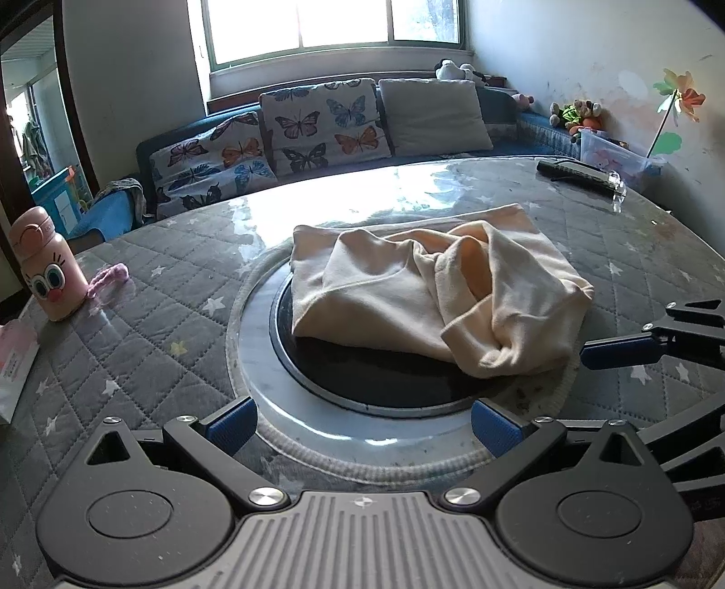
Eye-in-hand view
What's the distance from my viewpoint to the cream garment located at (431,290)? roughly 27.2 centimeters
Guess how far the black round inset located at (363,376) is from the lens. roughly 24.0 centimeters
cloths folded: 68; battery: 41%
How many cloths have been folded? 68 cloths
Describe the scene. A table with a grey quilted, star-patterned cover has a crumpled cream cloth at its centre, with a pink bottle on the left and a black device near the far right. Behind it is a blue sofa with butterfly-print cushions and a plain pale one, beneath a bright window. Soft toys and a colourful pinwheel are on the right, and black robot grippers show in the foreground.
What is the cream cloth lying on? The cream cloth is lying on the round black inset in the middle of the table.
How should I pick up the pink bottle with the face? Grip it gently around the body and keep it upright in case there is liquid inside.
